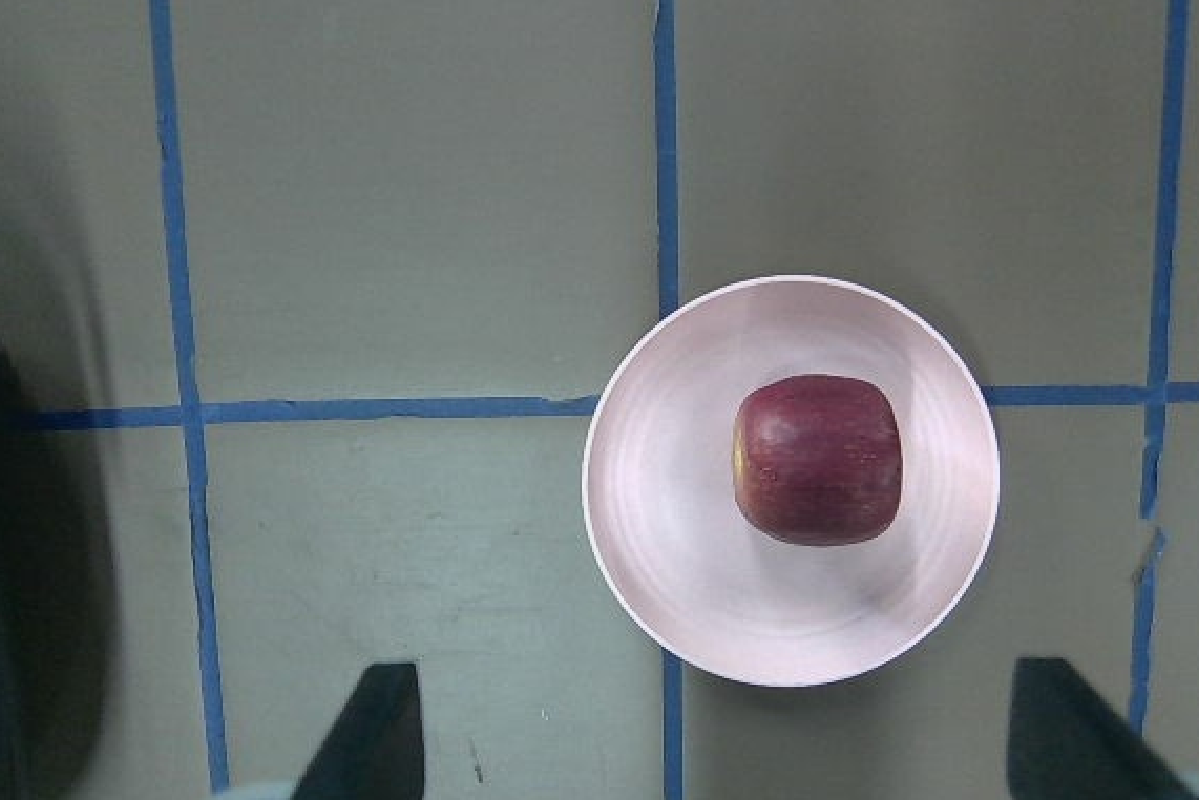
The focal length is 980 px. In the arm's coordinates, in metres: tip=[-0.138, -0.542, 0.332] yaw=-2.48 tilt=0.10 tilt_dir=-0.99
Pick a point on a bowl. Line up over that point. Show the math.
Bowl: pixel (763, 609)
Where the gripper would land: (677, 453)
Offset right in the picture ≈ 0.043 m
Offset up in the picture ≈ -0.080 m
Picture right, in the arm's axes = (cos(yaw), sin(yaw)) = (cos(-2.48), sin(-2.48)) = (-0.789, -0.614)
Picture up, in the arm's axes = (-sin(yaw), cos(yaw)) = (0.614, -0.789)
Move = offset right × picture right + offset up × picture up = 0.043 × (-0.789, -0.614) + (-0.080) × (0.614, -0.789) = (-0.083, 0.037) m
Target = tip + move = (-0.138, -0.542) + (-0.083, 0.037) = (-0.221, -0.505) m
Length of the move = √((-0.083)² + 0.037²) = 0.091 m
Lined up before the move (within 0.02 m)? 0.091 ≥ 0.02, so no
